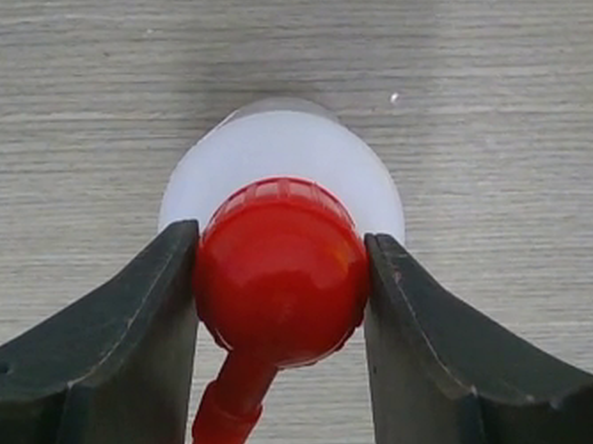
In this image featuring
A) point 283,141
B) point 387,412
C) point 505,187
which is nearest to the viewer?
point 387,412

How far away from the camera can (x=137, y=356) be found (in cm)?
8.6

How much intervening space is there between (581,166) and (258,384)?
7.22 inches

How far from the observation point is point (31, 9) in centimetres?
24.4

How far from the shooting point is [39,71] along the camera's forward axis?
0.25m

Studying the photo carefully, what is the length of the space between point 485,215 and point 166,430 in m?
0.19

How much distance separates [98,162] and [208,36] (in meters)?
0.06

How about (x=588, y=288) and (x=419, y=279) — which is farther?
(x=588, y=288)

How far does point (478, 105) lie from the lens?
10.16 inches

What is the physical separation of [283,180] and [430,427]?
0.08 meters

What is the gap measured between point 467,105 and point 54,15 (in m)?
0.15

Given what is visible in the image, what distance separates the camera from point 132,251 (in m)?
0.27

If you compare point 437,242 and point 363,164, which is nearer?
point 363,164

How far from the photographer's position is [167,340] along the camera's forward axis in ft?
0.34

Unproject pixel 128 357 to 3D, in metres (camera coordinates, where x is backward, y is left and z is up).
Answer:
(-0.082, 0.020, -0.016)

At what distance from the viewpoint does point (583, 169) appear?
265 millimetres

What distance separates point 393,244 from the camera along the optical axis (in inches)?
5.26

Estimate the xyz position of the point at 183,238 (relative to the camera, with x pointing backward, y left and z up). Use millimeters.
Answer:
(-134, 22, -3)

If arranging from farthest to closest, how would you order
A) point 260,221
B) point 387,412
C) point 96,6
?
point 96,6 > point 260,221 > point 387,412

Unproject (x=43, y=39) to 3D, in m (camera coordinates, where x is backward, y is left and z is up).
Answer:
(-0.247, 0.092, 0.066)

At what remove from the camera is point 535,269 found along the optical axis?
0.27 metres

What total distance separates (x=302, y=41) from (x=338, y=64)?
0.02 metres

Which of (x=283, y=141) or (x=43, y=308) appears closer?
(x=283, y=141)
